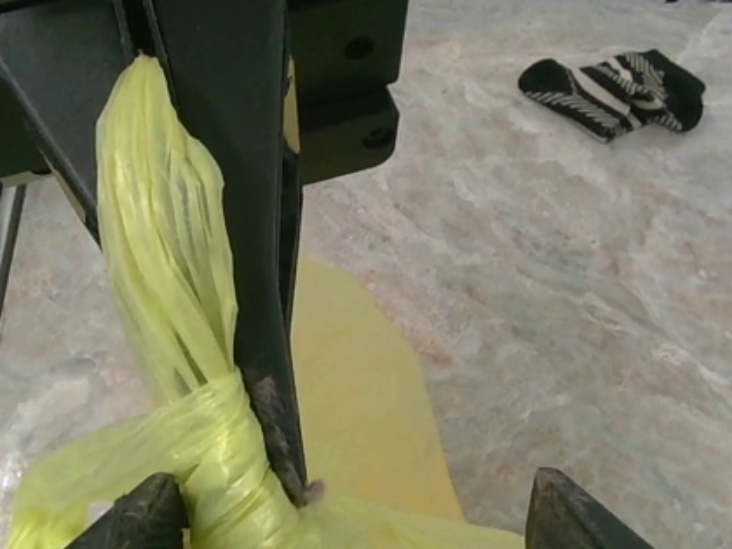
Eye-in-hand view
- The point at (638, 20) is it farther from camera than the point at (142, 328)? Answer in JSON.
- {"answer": true}
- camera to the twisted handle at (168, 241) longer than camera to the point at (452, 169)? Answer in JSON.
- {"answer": false}
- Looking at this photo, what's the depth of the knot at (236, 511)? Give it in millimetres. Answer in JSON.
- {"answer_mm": 89}
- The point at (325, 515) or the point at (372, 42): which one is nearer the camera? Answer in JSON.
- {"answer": "point at (325, 515)"}
